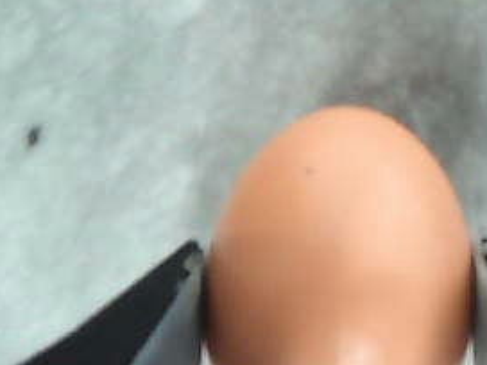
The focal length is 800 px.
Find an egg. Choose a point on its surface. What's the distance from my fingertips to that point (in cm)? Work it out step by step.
Where the fingertips would meet: pixel (348, 262), depth ~ 13.4 cm
Egg: pixel (341, 262), depth ~ 11.1 cm
Forward = object depth - fingertip depth = 11.1 - 13.4 = -2.3 cm
Right of the fingertips ~ -0.1 cm
Down from the fingertips ~ -0.5 cm
Straight-line distance = sqrt(forward**2 + right**2 + down**2) = sqrt((-2.3)**2 + (-0.1)**2 + (-0.5)**2) = 2.4 cm
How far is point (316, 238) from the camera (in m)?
0.112
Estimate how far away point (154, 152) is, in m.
0.159
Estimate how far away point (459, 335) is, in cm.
11.8
